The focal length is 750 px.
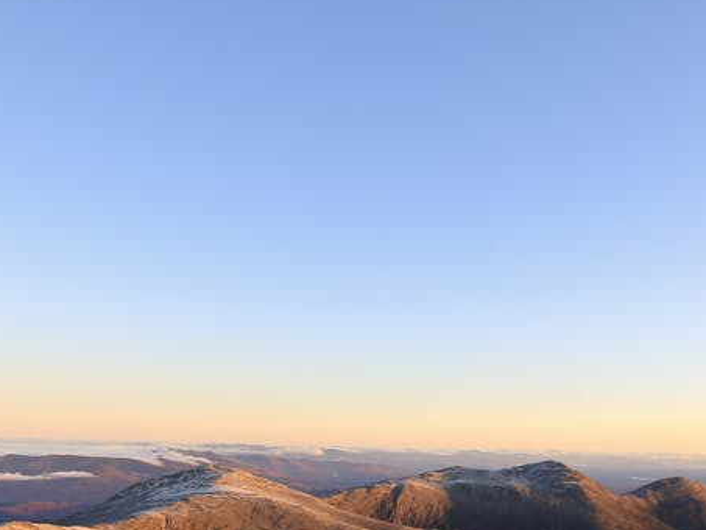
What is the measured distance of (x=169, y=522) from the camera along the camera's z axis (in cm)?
4874

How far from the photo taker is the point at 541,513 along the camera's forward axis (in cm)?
7646

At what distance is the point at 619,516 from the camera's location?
75.5m

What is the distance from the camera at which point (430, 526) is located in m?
76.3

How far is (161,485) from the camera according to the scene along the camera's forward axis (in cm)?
6124
